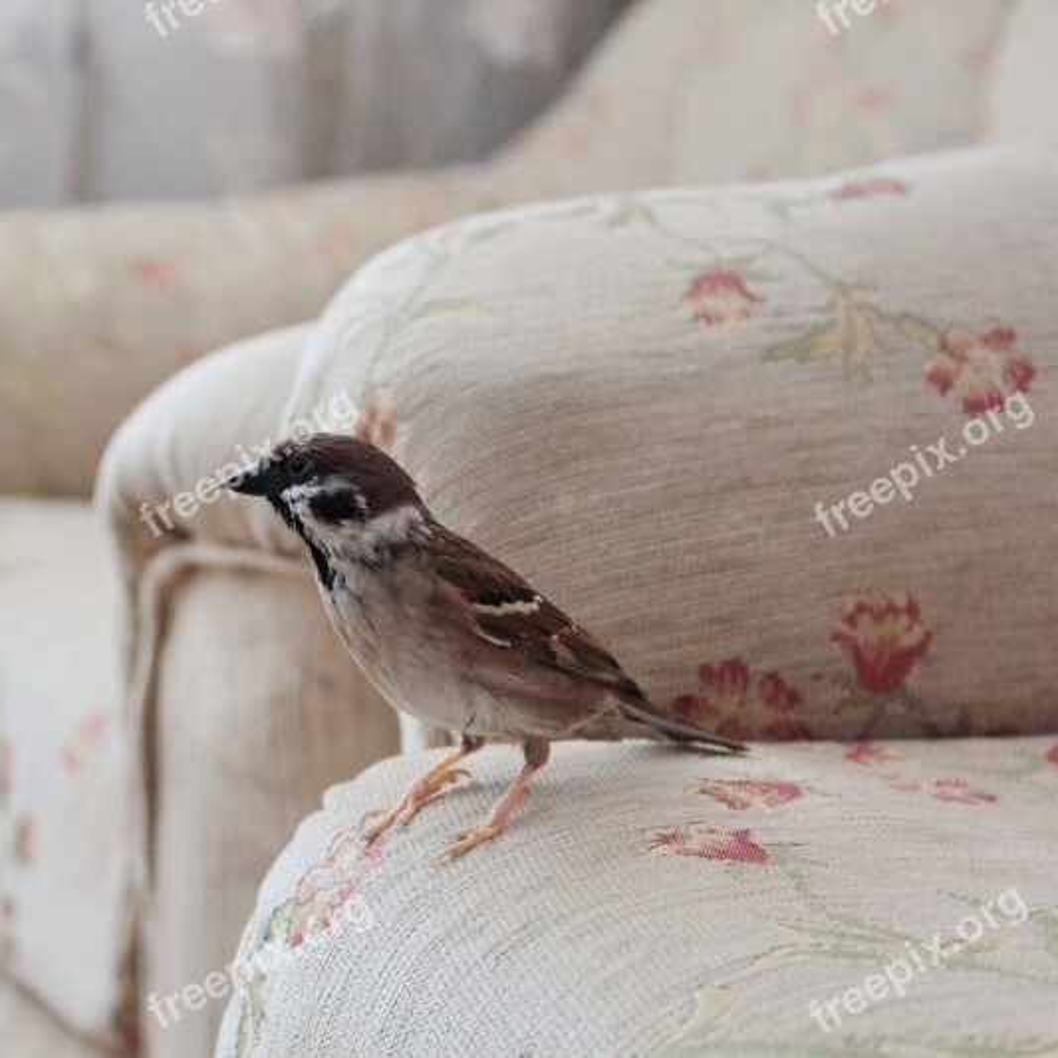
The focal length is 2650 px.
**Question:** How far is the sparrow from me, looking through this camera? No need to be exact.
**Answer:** About 65 cm

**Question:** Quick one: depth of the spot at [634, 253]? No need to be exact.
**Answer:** About 77 cm

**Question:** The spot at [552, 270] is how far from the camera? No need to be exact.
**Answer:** About 76 cm

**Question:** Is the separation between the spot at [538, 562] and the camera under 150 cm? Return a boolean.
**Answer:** True

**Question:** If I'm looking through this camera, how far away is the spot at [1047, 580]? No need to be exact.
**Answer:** About 75 cm

